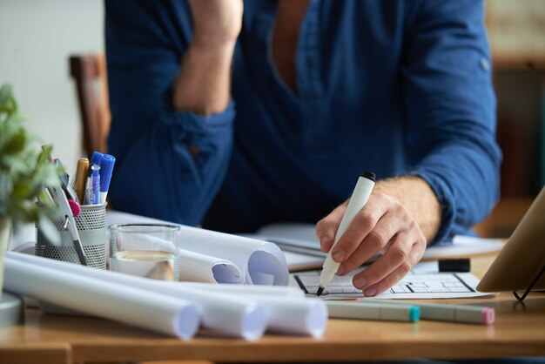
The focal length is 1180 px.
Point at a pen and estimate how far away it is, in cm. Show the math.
Pixel: (445, 311)
Edge pixels: (358, 300), (494, 318)
Size in pixels = √((494 − 358)² + (318 − 300)²) = 137 px
Physical size ≈ 14.6 cm
Depth = focal length × physical size / size in pixels = 1180 × 14.6 / 137 = 125.8 cm
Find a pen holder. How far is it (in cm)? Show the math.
Pixel: (86, 237)
Edge pixels: (37, 255), (105, 226)
Size in pixels = √((105 − 37)² + (255 − 226)²) = 74 px
Physical size ≈ 8.7 cm
Depth = focal length × physical size / size in pixels = 1180 × 8.7 / 74 = 138.7 cm
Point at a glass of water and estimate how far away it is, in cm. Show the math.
Pixel: (145, 250)
Edge pixels: (110, 243), (178, 256)
Size in pixels = √((178 − 110)² + (256 − 243)²) = 69 px
Physical size ≈ 7.7 cm
Depth = focal length × physical size / size in pixels = 1180 × 7.7 / 69 = 131.7 cm
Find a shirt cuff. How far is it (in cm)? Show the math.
Pixel: (443, 203)
Edge pixels: (432, 172), (450, 239)
Size in pixels = √((450 − 432)² + (239 − 172)²) = 69 px
Physical size ≈ 10.2 cm
Depth = focal length × physical size / size in pixels = 1180 × 10.2 / 69 = 174.4 cm
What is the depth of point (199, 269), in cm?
135.6
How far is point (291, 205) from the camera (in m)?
2.267
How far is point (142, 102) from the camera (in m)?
2.106
